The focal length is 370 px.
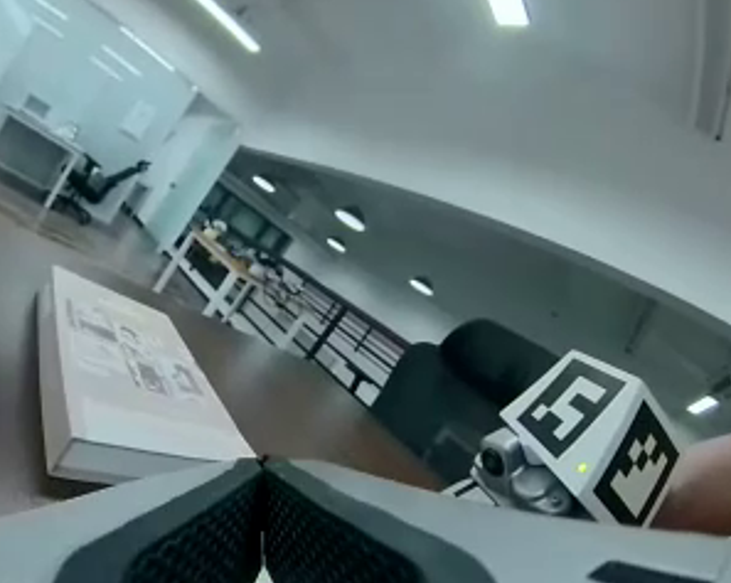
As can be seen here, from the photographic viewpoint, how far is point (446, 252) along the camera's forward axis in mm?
5149

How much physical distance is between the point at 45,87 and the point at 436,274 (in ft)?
17.80

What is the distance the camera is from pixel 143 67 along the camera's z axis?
3.64 metres

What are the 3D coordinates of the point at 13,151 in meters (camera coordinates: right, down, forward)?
(-3.929, -1.669, 2.850)

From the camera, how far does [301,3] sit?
11.951 ft

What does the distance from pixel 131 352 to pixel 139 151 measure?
4.95 metres

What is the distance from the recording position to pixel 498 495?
8.59 inches

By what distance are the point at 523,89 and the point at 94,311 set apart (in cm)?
372.1

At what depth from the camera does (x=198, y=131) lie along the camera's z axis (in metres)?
5.02

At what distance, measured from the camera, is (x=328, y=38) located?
4051 mm

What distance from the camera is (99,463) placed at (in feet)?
0.58

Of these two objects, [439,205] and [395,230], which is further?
[395,230]

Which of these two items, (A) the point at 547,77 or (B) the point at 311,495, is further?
(A) the point at 547,77

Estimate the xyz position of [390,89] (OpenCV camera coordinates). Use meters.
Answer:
(0.359, -2.196, 3.893)

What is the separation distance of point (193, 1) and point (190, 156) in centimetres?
227.5

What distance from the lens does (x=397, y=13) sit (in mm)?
3293

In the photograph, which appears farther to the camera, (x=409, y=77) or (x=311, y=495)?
(x=409, y=77)

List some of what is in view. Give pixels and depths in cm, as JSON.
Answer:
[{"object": "book", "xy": [126, 372], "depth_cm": 26.1}]
